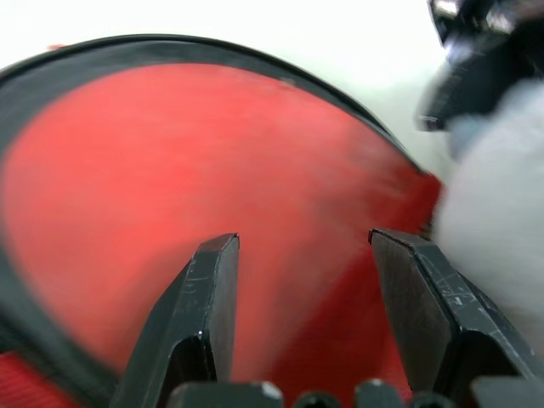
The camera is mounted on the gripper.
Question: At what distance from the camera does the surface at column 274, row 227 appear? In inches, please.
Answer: It's roughly 4.8 in from the lens.

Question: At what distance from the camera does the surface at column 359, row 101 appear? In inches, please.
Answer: It's roughly 8.4 in from the lens.

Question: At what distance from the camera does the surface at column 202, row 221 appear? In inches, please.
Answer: It's roughly 4.8 in from the lens.

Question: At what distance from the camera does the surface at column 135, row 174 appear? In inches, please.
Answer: It's roughly 4.9 in from the lens.

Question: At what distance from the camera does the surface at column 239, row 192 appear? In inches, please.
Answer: It's roughly 5.2 in from the lens.

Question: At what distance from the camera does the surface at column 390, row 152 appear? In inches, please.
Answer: It's roughly 7.2 in from the lens.

